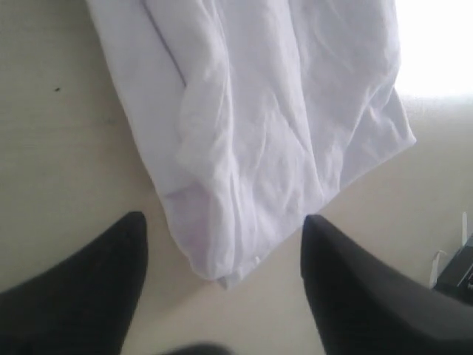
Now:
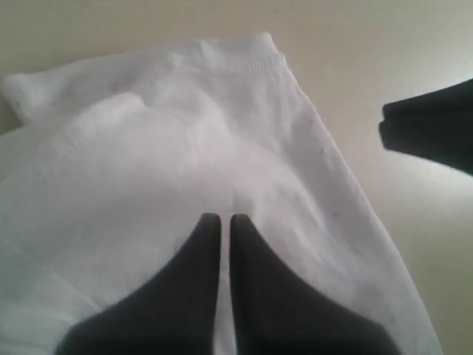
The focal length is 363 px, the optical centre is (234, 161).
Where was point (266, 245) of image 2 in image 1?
on the gripper
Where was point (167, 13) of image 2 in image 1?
out of view
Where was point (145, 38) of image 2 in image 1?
out of view
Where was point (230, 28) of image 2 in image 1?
out of view
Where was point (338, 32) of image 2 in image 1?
out of view
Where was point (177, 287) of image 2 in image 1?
on the gripper
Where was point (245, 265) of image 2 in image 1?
on the gripper
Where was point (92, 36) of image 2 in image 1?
out of view
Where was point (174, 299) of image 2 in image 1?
on the gripper
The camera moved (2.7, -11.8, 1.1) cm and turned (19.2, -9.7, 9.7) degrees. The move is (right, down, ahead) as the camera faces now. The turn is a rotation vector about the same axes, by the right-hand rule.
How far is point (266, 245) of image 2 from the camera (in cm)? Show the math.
Same point in image 1: it moves with the camera, so can't triangulate
Depth ≈ 9.1 cm
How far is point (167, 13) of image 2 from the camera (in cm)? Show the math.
Same point in image 1: out of view, so can't triangulate
Depth ≈ 27.2 cm
